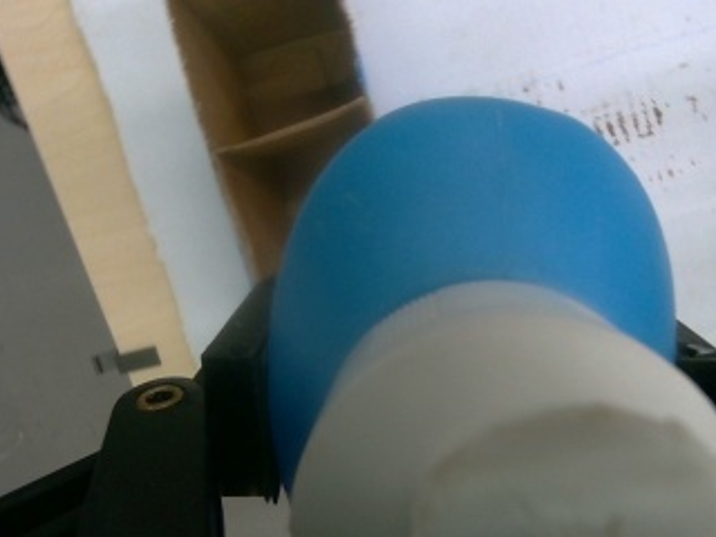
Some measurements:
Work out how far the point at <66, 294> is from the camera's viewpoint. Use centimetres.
~118.4 centimetres.
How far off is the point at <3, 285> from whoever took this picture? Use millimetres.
~1194 millimetres.
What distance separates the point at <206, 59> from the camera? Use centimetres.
~33.4 centimetres.
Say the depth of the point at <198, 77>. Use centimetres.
~30.3 centimetres.
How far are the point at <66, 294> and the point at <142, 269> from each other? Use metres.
~0.835 metres.
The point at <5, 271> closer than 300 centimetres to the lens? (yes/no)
Yes.
